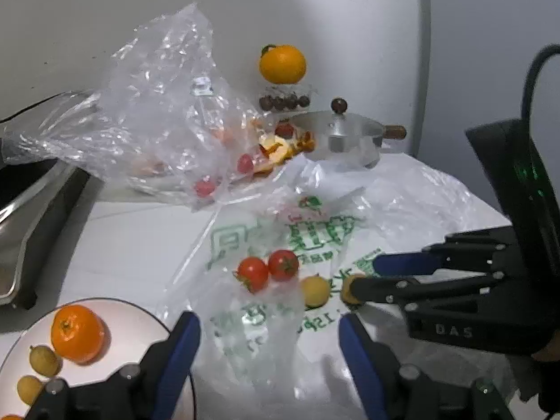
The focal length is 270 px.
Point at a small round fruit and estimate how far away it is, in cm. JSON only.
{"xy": [317, 290], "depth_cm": 20.6}
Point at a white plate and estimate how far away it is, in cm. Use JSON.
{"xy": [133, 328], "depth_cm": 17.6}
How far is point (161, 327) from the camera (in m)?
0.17
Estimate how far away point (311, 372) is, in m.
0.17
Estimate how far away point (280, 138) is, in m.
0.49
